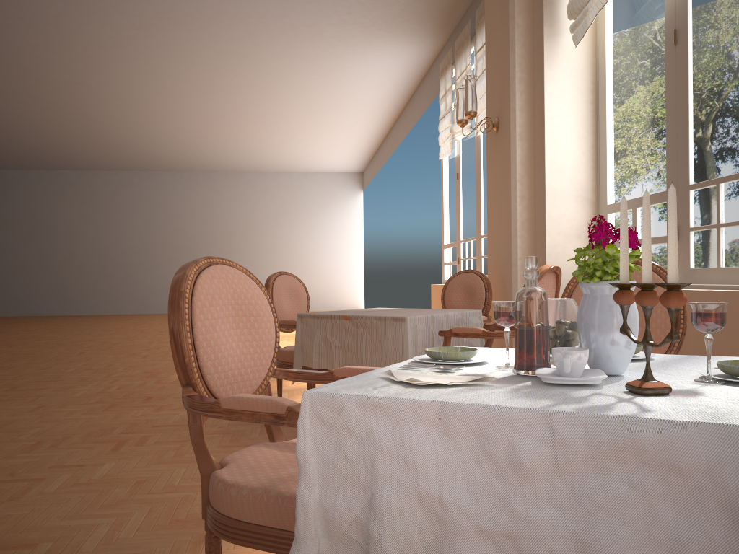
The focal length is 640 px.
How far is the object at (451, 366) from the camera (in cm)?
133.4
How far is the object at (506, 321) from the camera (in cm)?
129.7
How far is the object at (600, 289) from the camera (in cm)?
120.1
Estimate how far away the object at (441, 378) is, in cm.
113.0
